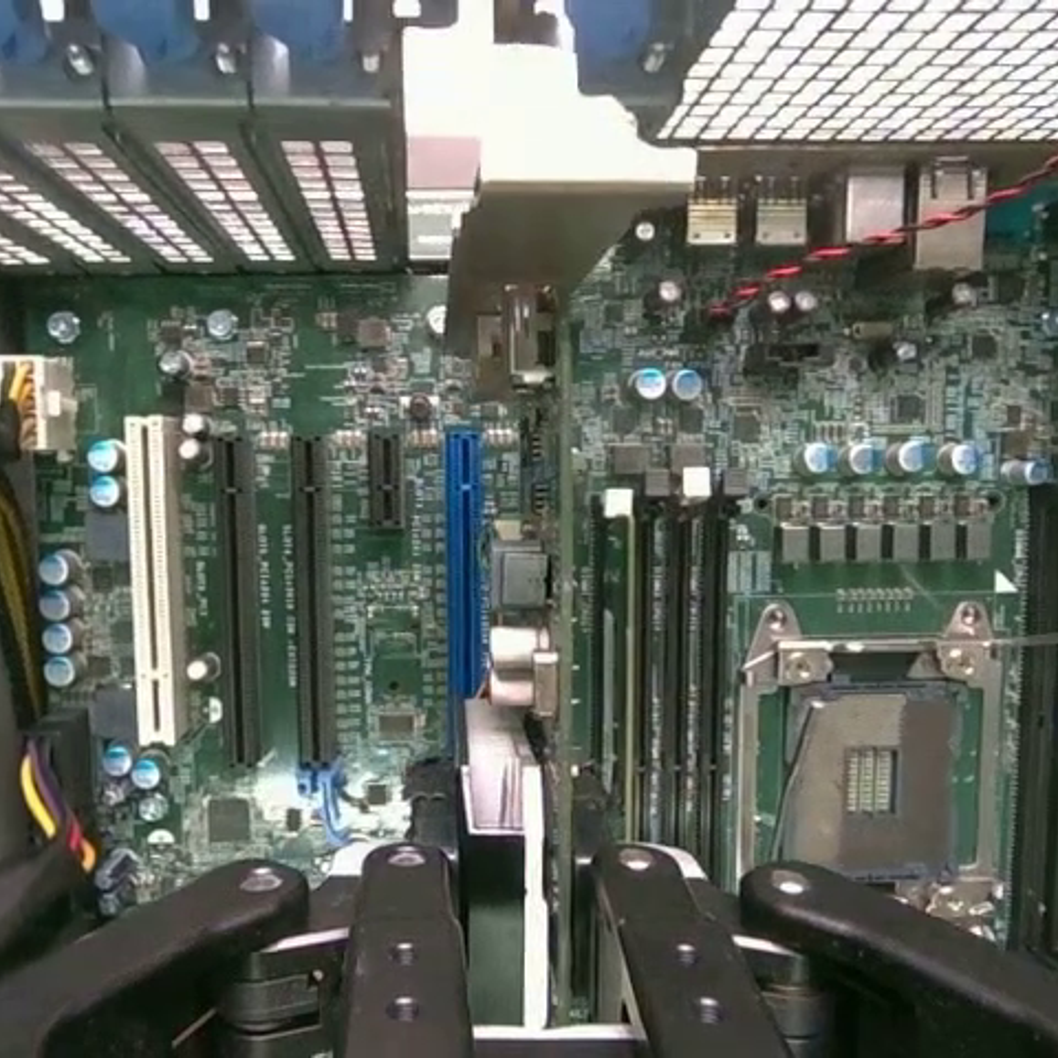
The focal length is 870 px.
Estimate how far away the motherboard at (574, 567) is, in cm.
24.0
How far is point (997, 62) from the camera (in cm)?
15.6
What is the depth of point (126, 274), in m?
0.227
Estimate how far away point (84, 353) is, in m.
0.228
